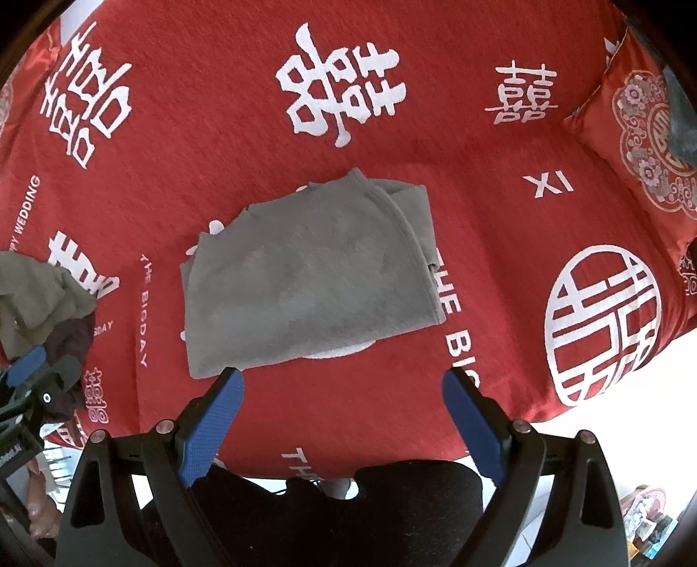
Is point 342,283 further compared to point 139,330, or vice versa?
point 139,330

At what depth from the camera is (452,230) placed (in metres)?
0.388

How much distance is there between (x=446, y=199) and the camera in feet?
1.340

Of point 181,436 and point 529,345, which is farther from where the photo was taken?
point 529,345

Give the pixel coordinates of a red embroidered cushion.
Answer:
(644, 144)

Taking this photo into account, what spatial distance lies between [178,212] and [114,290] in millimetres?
433

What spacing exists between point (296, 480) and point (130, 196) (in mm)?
608

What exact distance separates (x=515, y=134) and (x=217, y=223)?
63.2cm

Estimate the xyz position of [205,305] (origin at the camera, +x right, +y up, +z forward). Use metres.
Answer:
(-0.240, -0.015, 0.430)

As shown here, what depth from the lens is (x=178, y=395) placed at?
432 mm

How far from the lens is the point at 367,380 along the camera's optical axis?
351 mm

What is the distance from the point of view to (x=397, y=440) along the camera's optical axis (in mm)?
329

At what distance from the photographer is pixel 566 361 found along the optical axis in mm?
289

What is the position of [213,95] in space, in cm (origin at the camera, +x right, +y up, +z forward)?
(-19.1, 29.8, 28.0)

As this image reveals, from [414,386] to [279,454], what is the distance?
0.791ft

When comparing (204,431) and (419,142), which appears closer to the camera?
(204,431)

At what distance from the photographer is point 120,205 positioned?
1.266 feet

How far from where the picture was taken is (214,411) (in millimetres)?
85
